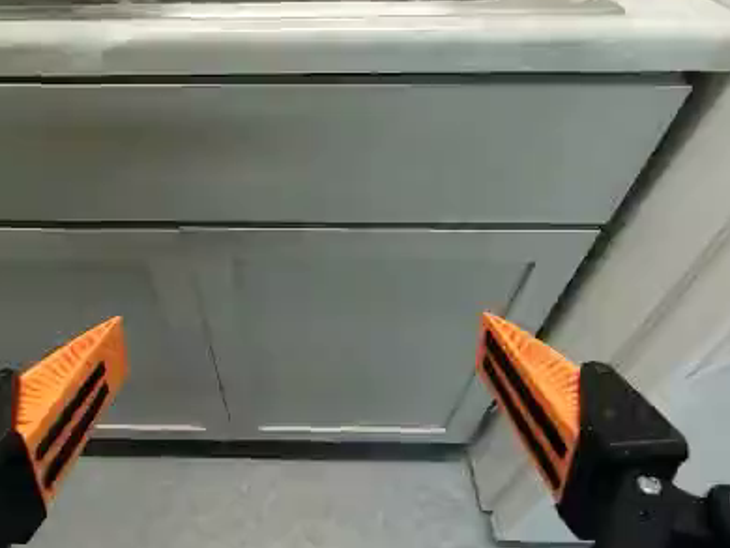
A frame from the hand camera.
Say how far the cabinet at 189,305 is from the spot at 268,504.
(A) 295.0 centimetres (B) 165.1 centimetres (C) 51.7 centimetres (D) 92.4 centimetres
Answer:
C
Say how far the spot at 36,350 is from the spot at 637,45.
(A) 279.1 centimetres (B) 42.3 centimetres (C) 148.8 centimetres (D) 79.3 centimetres
Answer:
D
Say how far the spot at 32,133 is from the spot at 682,139.
(A) 196.2 centimetres (B) 58.5 centimetres (C) 107.1 centimetres
Answer:
B
